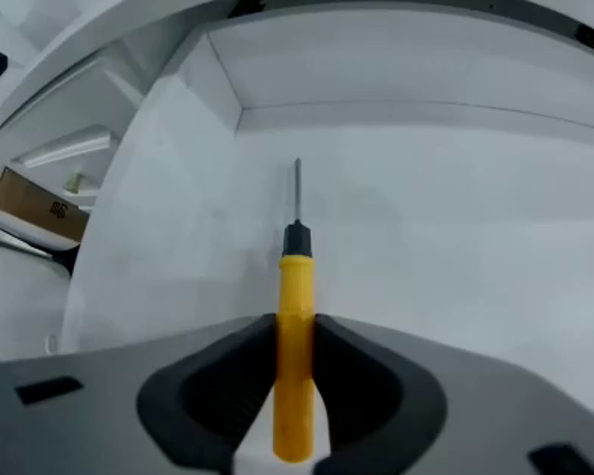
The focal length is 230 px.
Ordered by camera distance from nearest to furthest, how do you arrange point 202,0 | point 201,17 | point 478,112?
point 202,0, point 201,17, point 478,112

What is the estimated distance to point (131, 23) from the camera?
2.28 inches

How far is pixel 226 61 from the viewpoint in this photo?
0.132 metres

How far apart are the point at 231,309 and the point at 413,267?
0.113 m

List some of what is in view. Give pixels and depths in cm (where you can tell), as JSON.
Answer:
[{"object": "screwdriver", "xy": [294, 338], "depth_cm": 10.7}, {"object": "cardboard box", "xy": [35, 201]}, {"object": "open white drawer", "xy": [489, 225], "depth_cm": 12.5}]

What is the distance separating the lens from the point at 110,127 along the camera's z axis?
0.456 feet

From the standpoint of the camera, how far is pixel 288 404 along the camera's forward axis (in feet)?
0.326

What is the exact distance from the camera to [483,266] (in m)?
0.120

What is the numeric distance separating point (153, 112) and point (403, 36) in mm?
155

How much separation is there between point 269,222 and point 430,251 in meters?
0.104

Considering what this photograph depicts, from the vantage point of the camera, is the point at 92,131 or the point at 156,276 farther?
the point at 92,131

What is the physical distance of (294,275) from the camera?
11.5 centimetres

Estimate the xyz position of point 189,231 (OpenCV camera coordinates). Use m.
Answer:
(-0.066, -0.002, 0.132)

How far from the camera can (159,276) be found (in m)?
0.111

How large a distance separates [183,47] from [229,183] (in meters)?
0.102

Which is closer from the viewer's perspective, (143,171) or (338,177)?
(143,171)

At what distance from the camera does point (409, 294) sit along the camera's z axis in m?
0.125

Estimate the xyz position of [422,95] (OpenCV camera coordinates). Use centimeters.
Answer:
(10.3, -11.1, 14.7)
